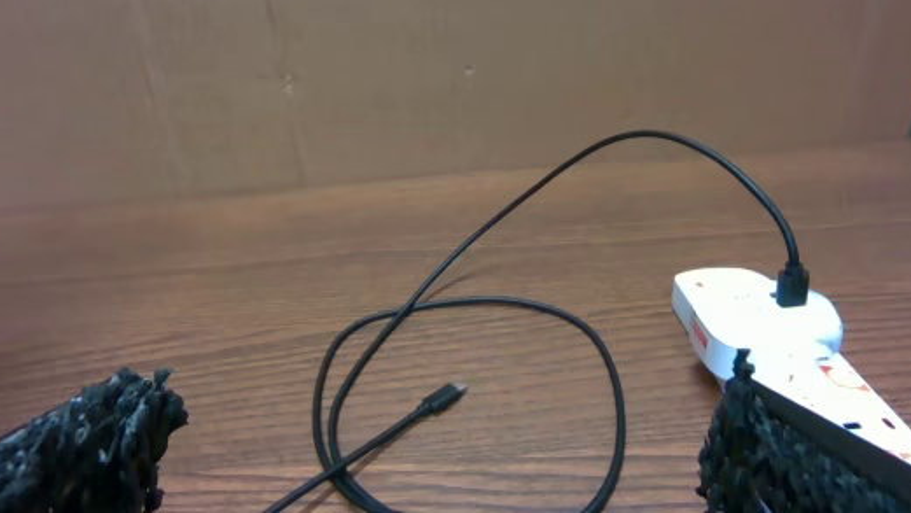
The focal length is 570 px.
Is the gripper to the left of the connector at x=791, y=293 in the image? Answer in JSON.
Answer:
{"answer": true}
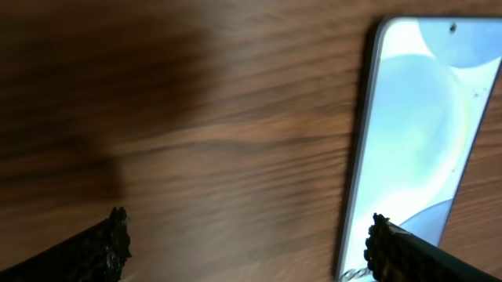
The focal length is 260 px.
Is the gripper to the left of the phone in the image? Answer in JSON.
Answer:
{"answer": true}
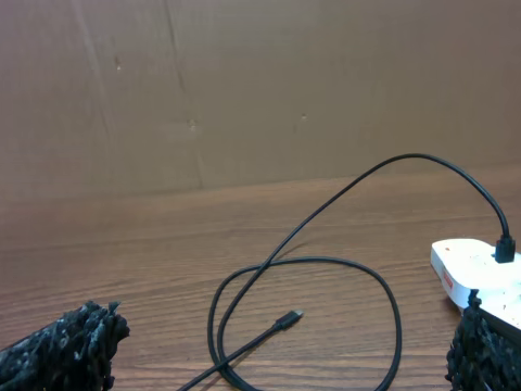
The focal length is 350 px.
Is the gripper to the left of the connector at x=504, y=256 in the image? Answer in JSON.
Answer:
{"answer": true}
